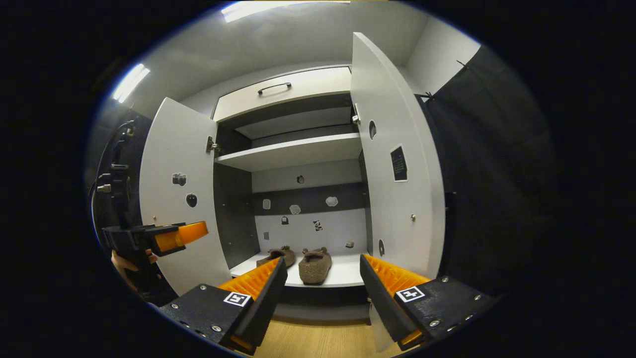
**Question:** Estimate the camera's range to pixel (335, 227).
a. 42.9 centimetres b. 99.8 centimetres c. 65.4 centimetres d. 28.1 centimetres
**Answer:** c

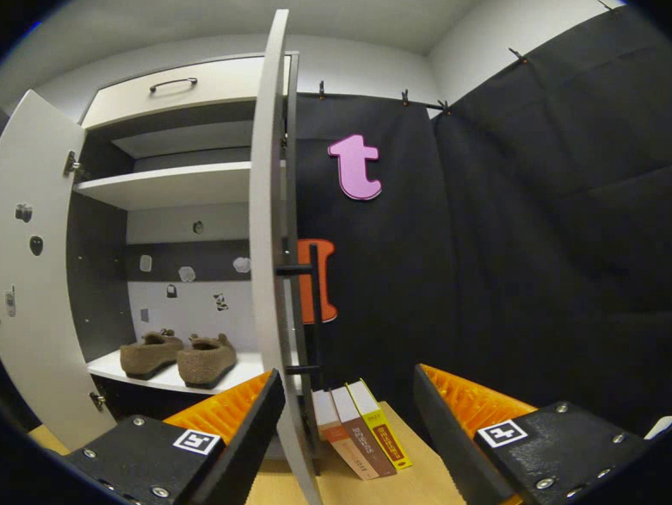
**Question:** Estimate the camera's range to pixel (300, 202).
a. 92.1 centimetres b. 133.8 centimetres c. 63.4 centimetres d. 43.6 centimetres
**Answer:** a

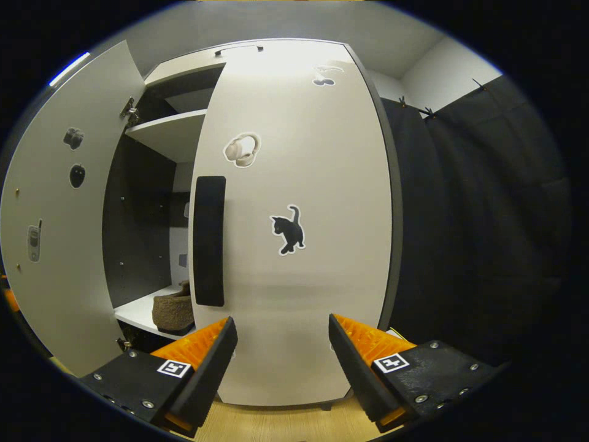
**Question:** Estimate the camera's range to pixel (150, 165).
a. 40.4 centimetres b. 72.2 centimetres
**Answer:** a

